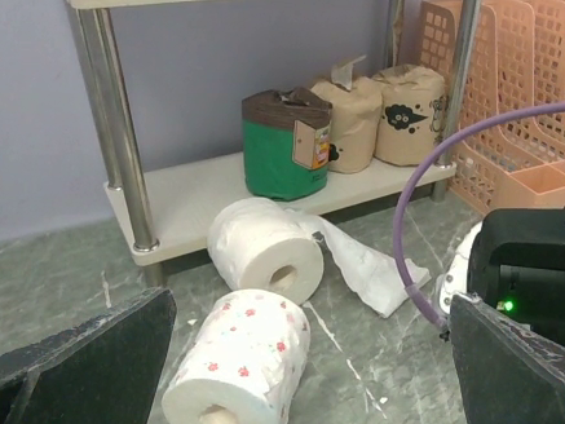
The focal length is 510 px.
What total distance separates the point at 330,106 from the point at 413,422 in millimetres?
402

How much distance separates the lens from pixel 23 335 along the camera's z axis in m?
0.593

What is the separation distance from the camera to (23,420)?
0.080 m

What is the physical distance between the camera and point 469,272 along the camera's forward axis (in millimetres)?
324

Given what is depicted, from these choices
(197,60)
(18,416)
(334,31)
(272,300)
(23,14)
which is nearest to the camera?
(18,416)

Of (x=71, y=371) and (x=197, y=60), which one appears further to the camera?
(x=197, y=60)

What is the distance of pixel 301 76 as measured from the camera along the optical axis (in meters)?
0.826

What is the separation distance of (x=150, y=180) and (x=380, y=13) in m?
0.447

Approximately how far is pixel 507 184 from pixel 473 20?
231 millimetres

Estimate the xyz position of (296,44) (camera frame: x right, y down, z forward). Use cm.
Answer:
(2.4, -25.7, 79.5)

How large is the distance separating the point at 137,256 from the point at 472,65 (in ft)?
2.034

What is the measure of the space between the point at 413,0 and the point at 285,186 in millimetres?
404

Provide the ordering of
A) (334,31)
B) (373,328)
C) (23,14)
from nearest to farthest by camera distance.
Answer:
(373,328) → (23,14) → (334,31)

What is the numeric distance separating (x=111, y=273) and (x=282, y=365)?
33.4cm

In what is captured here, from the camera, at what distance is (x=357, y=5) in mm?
799

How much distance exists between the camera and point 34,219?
77.0 cm

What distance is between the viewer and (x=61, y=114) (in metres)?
0.717

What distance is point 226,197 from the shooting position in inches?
28.01

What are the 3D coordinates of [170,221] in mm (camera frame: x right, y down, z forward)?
(-142, 13, 665)

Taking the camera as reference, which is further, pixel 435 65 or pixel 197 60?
pixel 435 65

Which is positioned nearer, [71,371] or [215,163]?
[71,371]

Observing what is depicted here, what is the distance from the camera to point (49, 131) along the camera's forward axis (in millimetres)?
721

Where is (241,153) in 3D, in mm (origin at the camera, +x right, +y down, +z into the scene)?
(-64, -93, 821)
